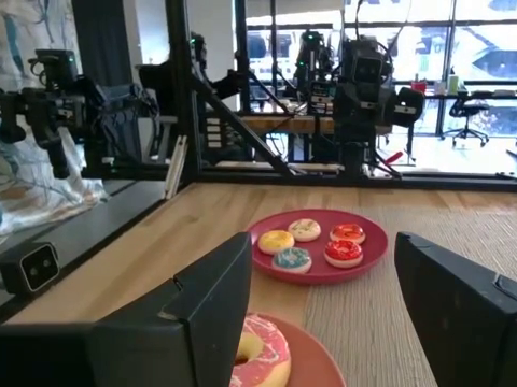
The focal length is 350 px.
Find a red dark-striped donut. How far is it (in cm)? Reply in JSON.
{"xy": [344, 256], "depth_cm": 44.5}
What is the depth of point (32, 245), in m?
0.40
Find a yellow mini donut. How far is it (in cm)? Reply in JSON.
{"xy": [276, 240], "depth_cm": 48.4}
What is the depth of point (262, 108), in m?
2.17
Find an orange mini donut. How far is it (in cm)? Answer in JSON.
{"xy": [346, 231], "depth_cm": 50.3}
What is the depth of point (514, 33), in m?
3.96
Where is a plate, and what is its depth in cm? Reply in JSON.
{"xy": [324, 274], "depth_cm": 39.6}
